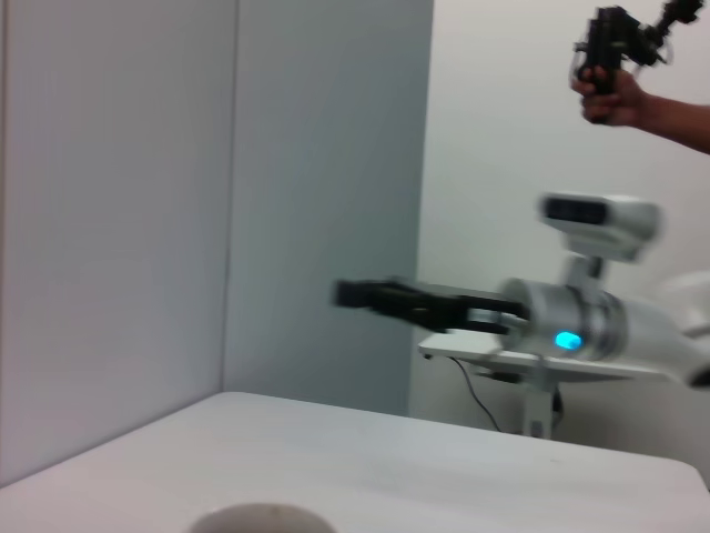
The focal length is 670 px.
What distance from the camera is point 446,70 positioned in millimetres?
2370

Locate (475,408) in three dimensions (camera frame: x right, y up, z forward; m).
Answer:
(0.410, -0.446, 2.175)

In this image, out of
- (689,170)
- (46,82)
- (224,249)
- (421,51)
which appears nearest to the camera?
(46,82)

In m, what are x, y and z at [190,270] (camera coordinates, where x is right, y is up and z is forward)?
(-0.198, -0.002, 0.851)

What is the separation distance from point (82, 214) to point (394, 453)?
1.325 ft

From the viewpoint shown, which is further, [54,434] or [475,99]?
[475,99]

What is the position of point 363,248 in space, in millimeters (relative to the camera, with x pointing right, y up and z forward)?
(28, 38, 1216)

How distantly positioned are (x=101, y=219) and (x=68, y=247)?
0.052 m

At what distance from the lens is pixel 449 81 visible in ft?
7.786

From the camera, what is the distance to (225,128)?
906 mm

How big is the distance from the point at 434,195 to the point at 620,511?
1.913 meters

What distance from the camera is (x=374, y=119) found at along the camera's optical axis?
120.6cm

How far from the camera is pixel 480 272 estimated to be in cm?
244.2

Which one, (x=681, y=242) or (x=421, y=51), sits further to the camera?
(x=681, y=242)

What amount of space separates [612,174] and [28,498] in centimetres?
208.6

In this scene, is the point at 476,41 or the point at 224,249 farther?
the point at 476,41

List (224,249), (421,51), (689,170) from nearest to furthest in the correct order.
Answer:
(224,249) < (421,51) < (689,170)

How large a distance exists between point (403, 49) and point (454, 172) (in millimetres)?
1171

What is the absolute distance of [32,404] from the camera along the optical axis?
0.626 m

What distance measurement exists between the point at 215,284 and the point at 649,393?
176.7cm

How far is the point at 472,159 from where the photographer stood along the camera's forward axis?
7.833ft

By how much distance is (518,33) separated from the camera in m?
2.263

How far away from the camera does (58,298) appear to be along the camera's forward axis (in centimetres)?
64.6
